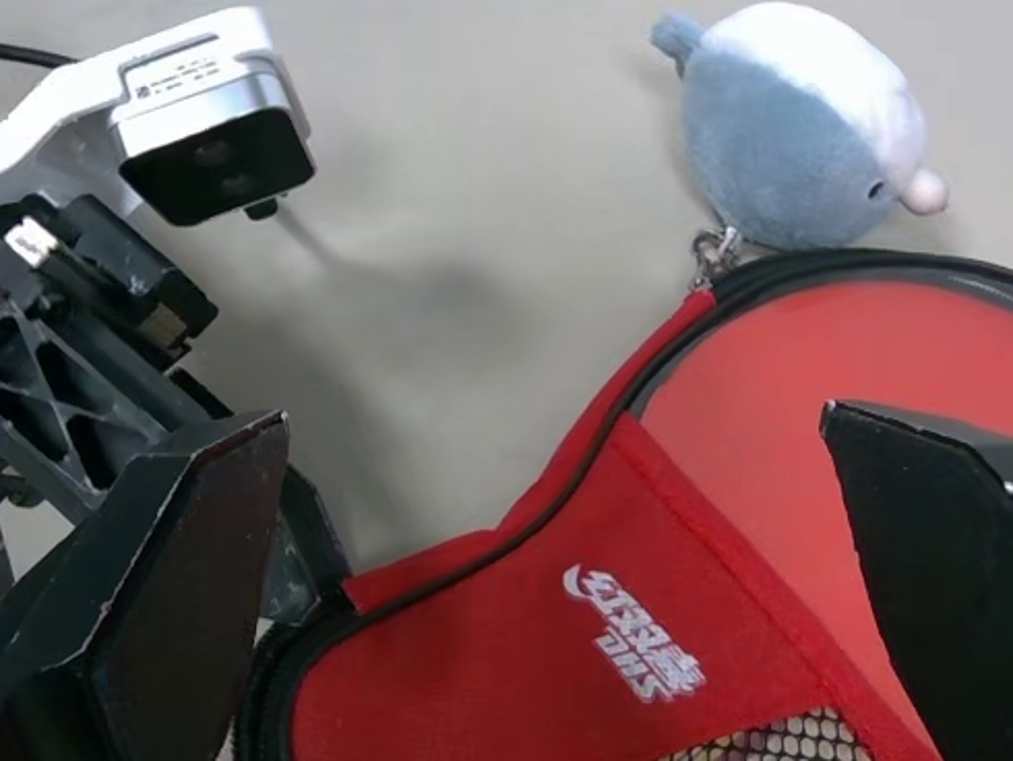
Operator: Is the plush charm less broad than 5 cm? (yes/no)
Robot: No
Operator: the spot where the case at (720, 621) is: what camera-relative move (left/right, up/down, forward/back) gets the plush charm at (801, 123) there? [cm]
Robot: left 3.1 / down 12.1 / back 2.9
